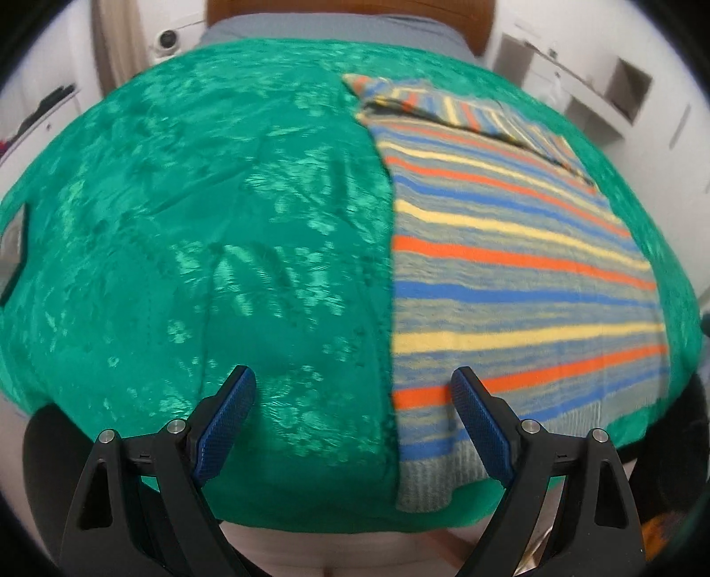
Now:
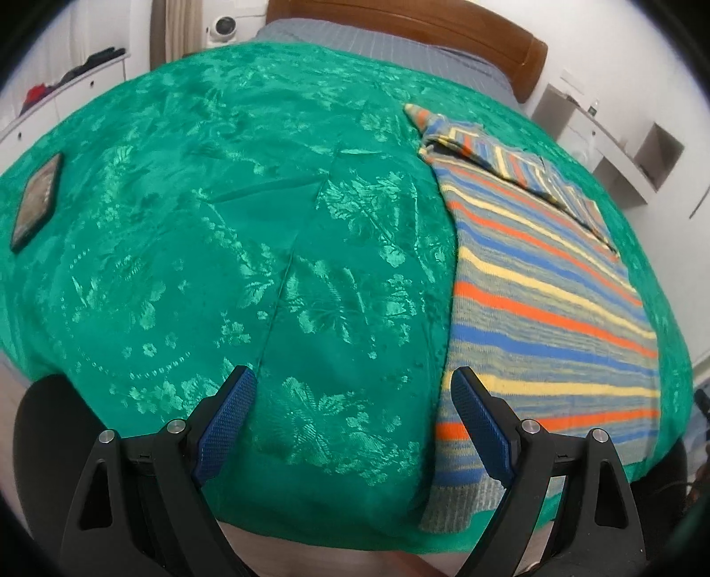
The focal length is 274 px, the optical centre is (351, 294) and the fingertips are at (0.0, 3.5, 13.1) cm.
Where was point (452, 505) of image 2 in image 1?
[422, 481]
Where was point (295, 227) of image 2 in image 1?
[225, 218]
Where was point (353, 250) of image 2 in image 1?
[282, 227]
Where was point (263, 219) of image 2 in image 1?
[196, 218]
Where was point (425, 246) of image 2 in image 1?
[359, 208]
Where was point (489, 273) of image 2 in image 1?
[434, 221]
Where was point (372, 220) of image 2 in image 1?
[301, 194]
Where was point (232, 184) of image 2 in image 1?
[167, 192]
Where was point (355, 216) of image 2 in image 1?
[283, 194]
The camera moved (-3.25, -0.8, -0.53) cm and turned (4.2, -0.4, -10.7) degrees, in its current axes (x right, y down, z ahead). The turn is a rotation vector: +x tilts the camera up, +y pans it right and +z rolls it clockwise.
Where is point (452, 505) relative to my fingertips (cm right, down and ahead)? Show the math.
In image 1: (422, 481)
Lens distortion: too large to triangulate
Depth ≈ 9.6 cm
Right of the camera ≈ 4.8 cm
Down from the camera ≈ 10.2 cm
Offset = (right, down, depth) − fingertips = (4.8, 10.2, 9.6) − (0.0, 3.5, 13.1) = (4.8, 6.7, -3.5) cm
Between the fingers? no
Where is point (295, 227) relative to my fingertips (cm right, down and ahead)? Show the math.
In image 1: (225, 218)
Lens distortion: too large to triangulate
Depth ≈ 15.5 cm
Right of the camera ≈ -3.3 cm
Down from the camera ≈ -3.9 cm
Offset = (right, down, depth) − fingertips = (-3.3, -3.9, 15.5) − (0.0, 3.5, 13.1) = (-3.3, -7.4, 2.4) cm
Between the fingers? no
